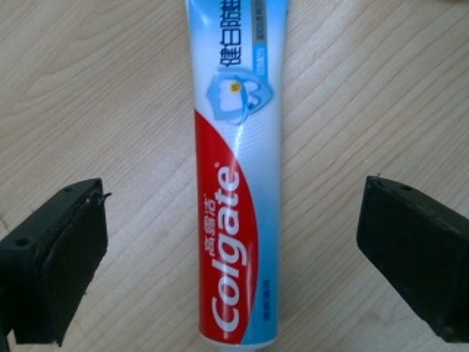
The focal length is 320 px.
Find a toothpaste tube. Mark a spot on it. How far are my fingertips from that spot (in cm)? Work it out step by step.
Where the fingertips would meet: pixel (226, 197), depth ≈ 11.4 cm
Toothpaste tube: pixel (236, 27), depth ≈ 15.9 cm
Ahead = object depth - fingertip depth = 15.9 - 11.4 = 4.5 cm
Right of the fingertips ≈ 0.9 cm
Down from the fingertips ≈ -8.2 cm
Total distance = sqrt(ahead^2 + right^2 + down^2) = sqrt(4.5^2 + 0.9^2 + (-8.2)^2) = 9.4 cm
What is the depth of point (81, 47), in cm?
19.4
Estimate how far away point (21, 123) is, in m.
0.200
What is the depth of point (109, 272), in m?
0.186
